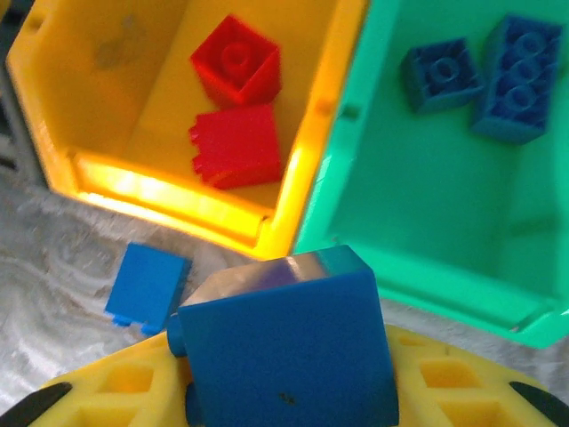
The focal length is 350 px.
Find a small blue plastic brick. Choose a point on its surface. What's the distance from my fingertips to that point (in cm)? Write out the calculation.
Where the fingertips would meet: at (289, 345), depth ≈ 9.3 cm
Small blue plastic brick: at (441, 76), depth ≈ 18.8 cm
Forward = object depth - fingertip depth = 18.8 - 9.3 = 9.5 cm
Right of the fingertips ≈ 8.4 cm
Down from the fingertips ≈ -11.0 cm
Distance = √(forward² + right² + down²) = √(9.5² + 8.4² + (-11.0)²) = 16.8 cm
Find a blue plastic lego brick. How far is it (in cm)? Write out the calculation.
Pixel: (522, 46)
Edge pixels: (505, 140), (529, 19)
Apparent span = √((529 - 505)² + (140 - 19)²) = 123 px
True span ≈ 6.5 cm
Distance from the camera = focal length × true span / apparent span = 350 × 6.5 / 123 = 18.5 cm
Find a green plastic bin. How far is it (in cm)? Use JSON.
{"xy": [455, 213], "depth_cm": 19.2}
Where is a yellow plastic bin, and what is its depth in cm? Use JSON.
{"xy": [111, 95], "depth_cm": 17.3}
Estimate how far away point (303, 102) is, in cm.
20.3
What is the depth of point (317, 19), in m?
0.212
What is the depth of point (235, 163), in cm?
16.5
